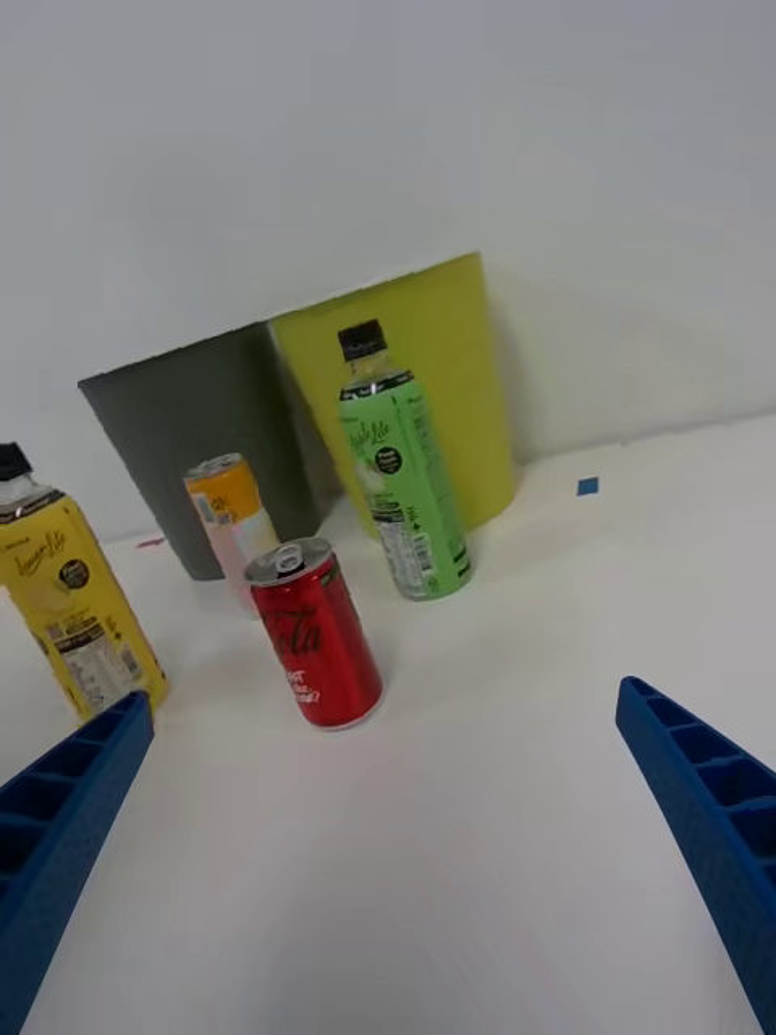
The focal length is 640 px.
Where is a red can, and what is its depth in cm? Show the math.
Location: (319, 633)
Opposite edges: (281, 545), (348, 725)
Size in the image = √((348 − 281)² + (725 − 545)²) = 192 px
Real size ≈ 11.3 cm
Distance from the camera = focal length × real size ÷ size in the image = 640 × 11.3 ÷ 192 = 37.7 cm
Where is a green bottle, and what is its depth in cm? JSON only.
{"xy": [401, 471], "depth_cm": 44.5}
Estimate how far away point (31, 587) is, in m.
0.402
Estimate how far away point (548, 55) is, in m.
0.538
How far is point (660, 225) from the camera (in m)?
0.579
